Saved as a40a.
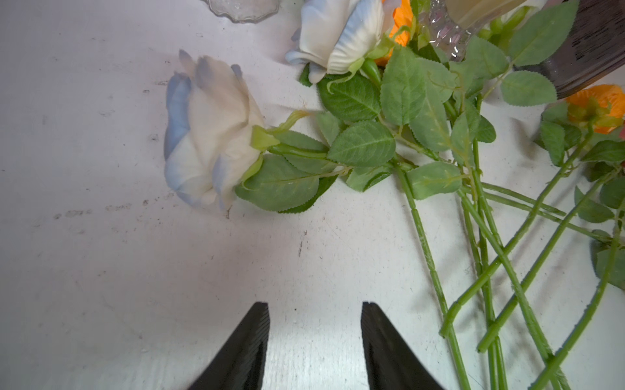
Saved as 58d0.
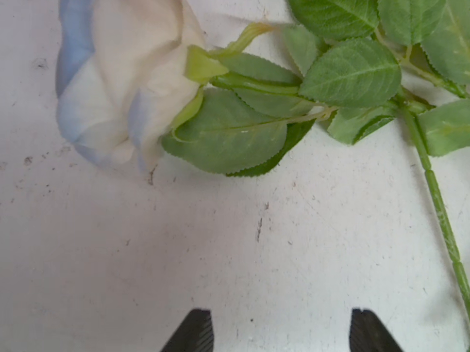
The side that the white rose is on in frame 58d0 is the left.
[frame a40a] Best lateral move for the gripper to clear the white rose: right.
